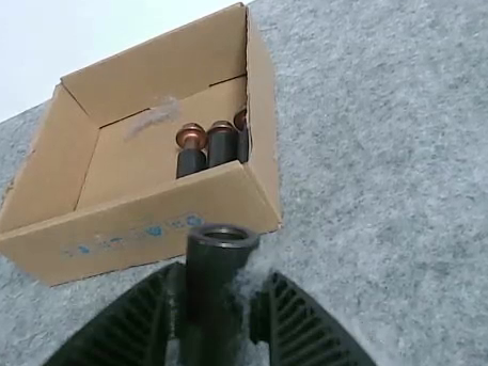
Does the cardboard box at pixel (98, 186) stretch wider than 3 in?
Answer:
yep
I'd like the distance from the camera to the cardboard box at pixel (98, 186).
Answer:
33.2 cm
